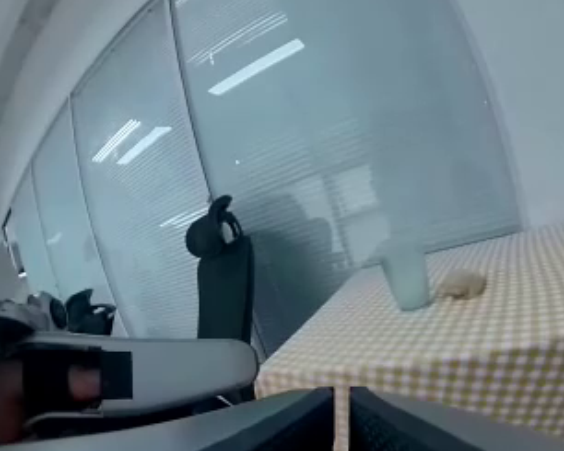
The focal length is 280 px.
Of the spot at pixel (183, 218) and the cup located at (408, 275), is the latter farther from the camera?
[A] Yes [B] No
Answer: [B]
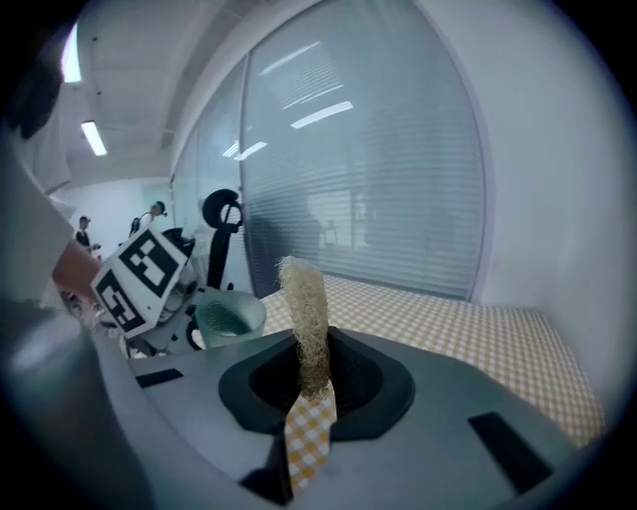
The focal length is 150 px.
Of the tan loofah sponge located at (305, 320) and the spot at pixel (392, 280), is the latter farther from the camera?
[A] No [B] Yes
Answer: [B]
